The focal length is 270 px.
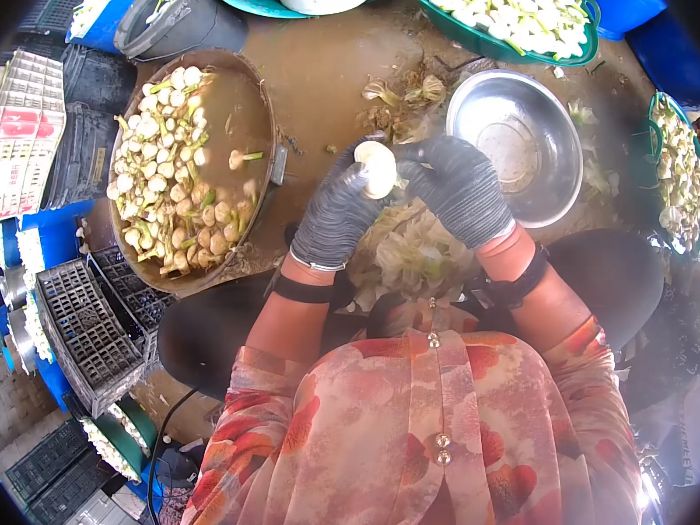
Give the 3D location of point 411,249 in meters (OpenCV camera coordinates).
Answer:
(0.117, -0.024, 0.503)

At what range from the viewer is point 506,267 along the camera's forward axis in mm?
236

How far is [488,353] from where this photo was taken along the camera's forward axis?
0.198 m

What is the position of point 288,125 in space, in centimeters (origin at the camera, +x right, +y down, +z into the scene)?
(-16.4, -36.6, 63.9)

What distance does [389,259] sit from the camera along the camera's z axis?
0.512 metres

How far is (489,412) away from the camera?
15.5 cm

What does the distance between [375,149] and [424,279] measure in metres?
0.317

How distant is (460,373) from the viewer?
0.613 ft

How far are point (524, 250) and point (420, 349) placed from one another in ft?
0.474

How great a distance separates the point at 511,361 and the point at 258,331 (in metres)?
0.269

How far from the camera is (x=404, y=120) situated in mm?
575

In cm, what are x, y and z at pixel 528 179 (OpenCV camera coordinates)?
(44.9, -21.0, 54.4)

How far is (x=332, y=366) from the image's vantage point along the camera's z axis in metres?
0.230

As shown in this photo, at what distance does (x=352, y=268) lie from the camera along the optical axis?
2.160 feet

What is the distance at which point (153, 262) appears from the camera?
25.38 inches
